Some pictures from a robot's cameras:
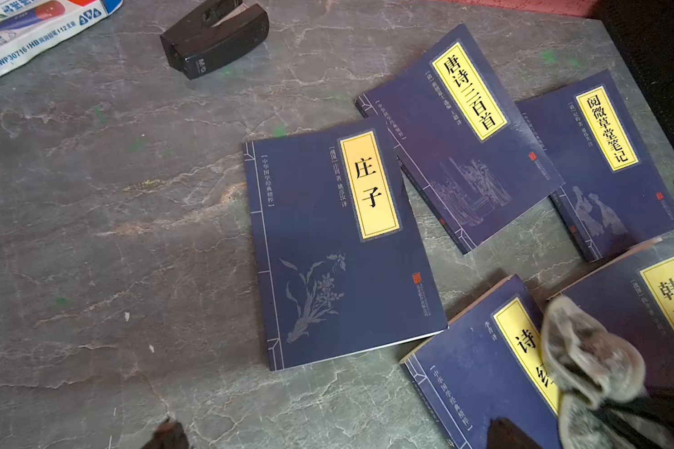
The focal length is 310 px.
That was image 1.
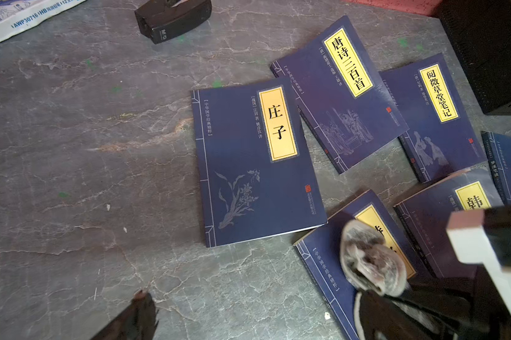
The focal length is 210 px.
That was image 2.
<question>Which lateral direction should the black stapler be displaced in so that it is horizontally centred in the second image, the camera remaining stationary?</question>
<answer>Right</answer>
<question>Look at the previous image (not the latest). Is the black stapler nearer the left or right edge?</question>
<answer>Left</answer>
